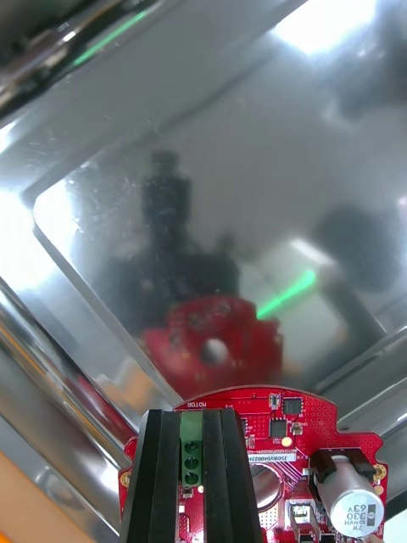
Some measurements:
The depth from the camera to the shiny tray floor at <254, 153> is 5.4in.
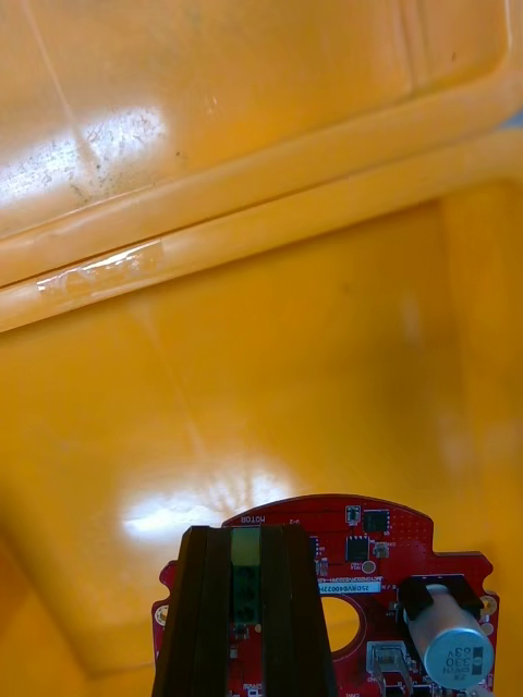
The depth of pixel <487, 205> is 6.3in.
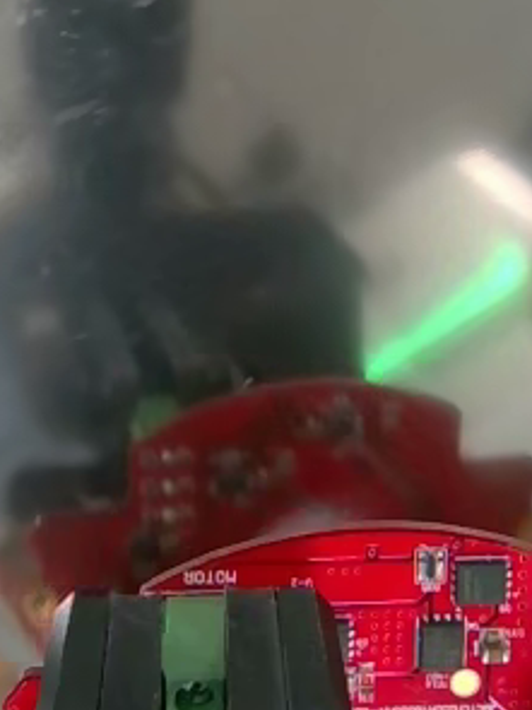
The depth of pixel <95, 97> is 4.4in.
